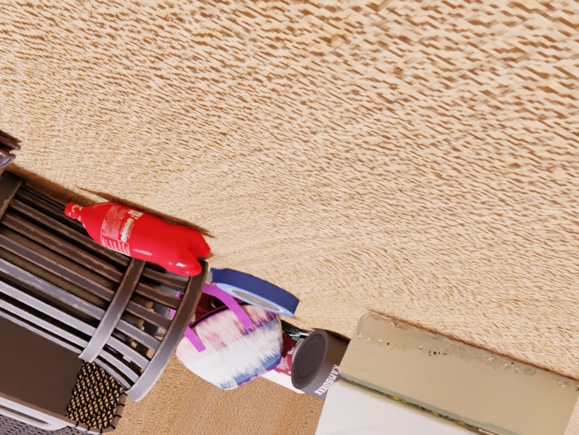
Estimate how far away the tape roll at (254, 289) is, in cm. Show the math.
Edges: (211, 275), (297, 307)
True span ≈ 9.9 cm
Apparent span = √((297 - 211)² + (307 - 275)²) = 92 px
Focal length ≈ 810 px
Depth = focal length · true span / apparent span = 810 · 9.9 / 92 = 87.2 cm
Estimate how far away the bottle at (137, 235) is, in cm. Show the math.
Edges: (66, 204), (206, 256)
True span ≈ 13.3 cm
Apparent span = √((206 - 66)² + (256 - 204)²) = 149 px
Depth = focal length · true span / apparent span = 810 · 13.3 / 149 = 72.3 cm
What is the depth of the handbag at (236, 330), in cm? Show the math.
Edges: (190, 323), (278, 365)
True span ≈ 11.9 cm
Apparent span = √((278 - 190)² + (365 - 323)²) = 98 px
Depth = focal length · true span / apparent span = 810 · 11.9 / 98 = 98.4 cm
